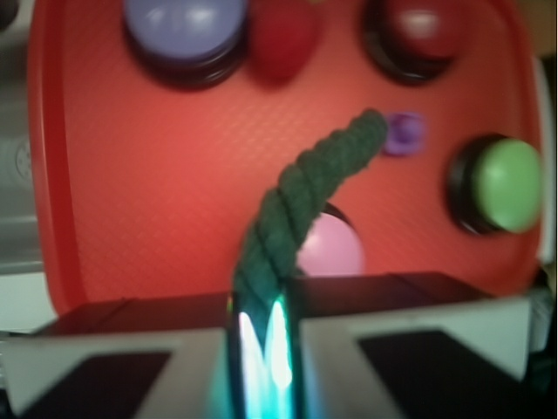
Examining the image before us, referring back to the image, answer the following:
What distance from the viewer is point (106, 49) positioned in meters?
0.185

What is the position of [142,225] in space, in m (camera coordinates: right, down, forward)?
(-0.086, 0.008, 0.201)

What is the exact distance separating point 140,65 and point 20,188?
12.6cm

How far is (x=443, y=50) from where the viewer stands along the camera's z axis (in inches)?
7.51

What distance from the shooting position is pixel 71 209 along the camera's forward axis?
19.3 centimetres

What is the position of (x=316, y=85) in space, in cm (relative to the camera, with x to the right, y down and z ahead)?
(3.8, -9.3, 20.6)

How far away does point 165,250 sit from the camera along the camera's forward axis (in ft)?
0.672

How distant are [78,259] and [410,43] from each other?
0.277m

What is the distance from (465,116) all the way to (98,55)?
0.927 ft

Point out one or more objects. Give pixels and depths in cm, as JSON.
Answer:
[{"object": "pale green button", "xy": [506, 186], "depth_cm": 20.3}, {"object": "pink dome button", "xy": [336, 250], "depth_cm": 19.2}]

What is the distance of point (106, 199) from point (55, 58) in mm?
99

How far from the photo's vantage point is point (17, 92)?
19.0 centimetres

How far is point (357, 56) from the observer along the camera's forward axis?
208mm

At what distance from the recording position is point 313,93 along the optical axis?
207 millimetres

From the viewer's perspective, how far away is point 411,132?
0.203m
